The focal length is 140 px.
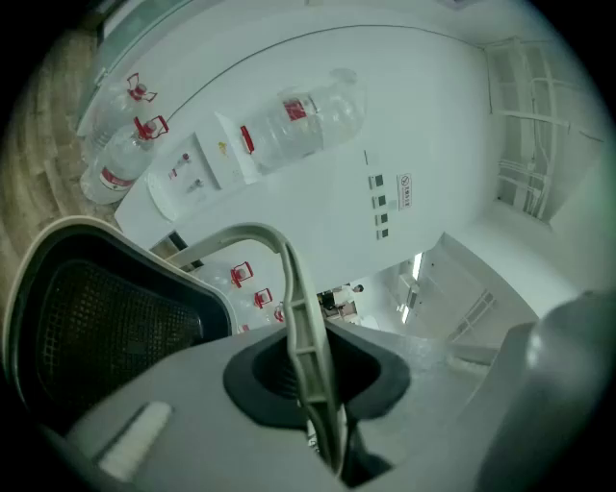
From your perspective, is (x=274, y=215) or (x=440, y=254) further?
(x=440, y=254)

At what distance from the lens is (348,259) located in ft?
3.384

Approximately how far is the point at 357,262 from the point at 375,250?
6.45 inches

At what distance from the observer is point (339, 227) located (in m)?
0.886

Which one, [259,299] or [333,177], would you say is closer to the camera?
[333,177]

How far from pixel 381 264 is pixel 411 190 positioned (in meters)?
0.597

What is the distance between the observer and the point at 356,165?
0.693 metres

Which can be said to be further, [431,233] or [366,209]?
[431,233]

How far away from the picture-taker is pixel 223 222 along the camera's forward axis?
2.582 feet

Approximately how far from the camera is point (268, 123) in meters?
0.372

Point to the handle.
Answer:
(299, 318)

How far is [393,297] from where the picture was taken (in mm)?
3960

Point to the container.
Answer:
[107, 318]

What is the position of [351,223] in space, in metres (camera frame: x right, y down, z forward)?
(0.261, -0.143, 0.878)

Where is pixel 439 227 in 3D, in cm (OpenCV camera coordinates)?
(106.5, -15.7, 95.7)

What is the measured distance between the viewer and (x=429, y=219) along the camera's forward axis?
0.909 metres

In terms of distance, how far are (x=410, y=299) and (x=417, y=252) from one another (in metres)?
3.086

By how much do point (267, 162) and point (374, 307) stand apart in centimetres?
500.0

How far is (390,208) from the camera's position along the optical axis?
839 mm
